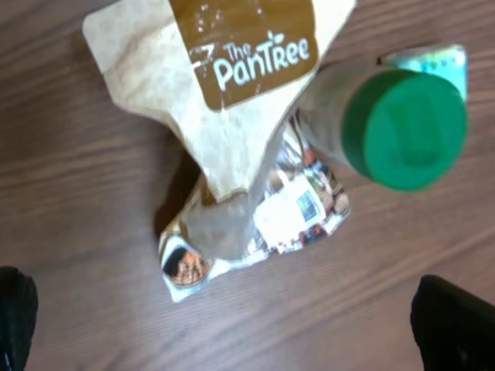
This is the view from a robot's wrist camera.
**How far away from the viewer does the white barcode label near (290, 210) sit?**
27.5 cm

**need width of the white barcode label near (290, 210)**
4.8 cm

